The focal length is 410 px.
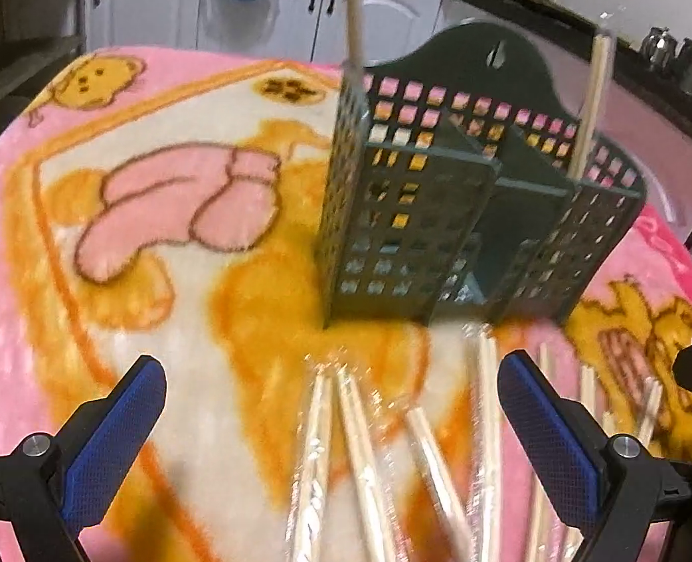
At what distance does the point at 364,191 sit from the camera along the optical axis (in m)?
0.168

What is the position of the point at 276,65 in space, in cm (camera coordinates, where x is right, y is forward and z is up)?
(-9.7, 51.9, 30.5)

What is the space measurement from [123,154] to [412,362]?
0.282 meters

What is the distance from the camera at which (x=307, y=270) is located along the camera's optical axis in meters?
0.249

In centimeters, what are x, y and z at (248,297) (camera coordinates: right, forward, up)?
(-5.5, 22.5, -1.0)

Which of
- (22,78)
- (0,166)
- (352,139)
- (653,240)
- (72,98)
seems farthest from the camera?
(22,78)

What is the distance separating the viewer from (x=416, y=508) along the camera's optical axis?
6.30 inches

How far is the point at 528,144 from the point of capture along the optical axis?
0.689 feet

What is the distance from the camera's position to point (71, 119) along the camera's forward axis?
0.326 m

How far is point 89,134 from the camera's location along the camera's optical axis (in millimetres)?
312

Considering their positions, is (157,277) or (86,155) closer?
(157,277)

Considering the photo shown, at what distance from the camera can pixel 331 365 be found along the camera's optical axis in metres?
0.205

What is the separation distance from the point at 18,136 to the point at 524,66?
442 millimetres

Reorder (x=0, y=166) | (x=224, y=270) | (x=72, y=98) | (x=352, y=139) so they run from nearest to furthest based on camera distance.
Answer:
1. (x=352, y=139)
2. (x=224, y=270)
3. (x=0, y=166)
4. (x=72, y=98)

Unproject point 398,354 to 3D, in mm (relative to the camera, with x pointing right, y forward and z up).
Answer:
(28, 219, -40)

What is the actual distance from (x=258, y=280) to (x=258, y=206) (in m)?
0.073

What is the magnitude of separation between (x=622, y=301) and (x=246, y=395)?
0.298m

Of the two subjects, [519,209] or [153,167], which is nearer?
[519,209]

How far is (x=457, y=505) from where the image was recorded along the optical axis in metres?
0.161

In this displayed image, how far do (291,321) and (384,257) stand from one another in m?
0.063

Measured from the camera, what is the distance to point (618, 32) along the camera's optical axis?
986 mm

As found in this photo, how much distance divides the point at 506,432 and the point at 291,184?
23.2 centimetres

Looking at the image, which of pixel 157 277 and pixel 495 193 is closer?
pixel 495 193
